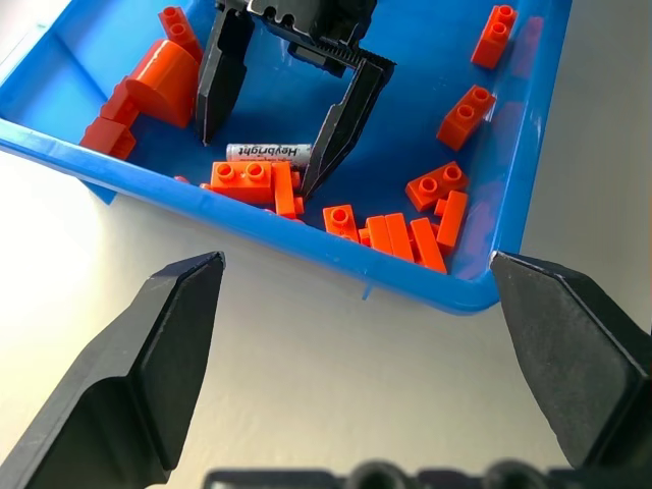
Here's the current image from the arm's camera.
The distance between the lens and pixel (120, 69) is 21.8 centimeters.
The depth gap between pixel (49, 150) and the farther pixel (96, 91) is 4.2 centimeters.
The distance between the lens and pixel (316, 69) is 24.7 centimeters.
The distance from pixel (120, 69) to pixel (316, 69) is 11.1 centimeters.
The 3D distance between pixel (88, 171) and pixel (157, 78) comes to 6.6 centimeters.
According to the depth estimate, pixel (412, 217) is 21.2 centimeters from the camera.
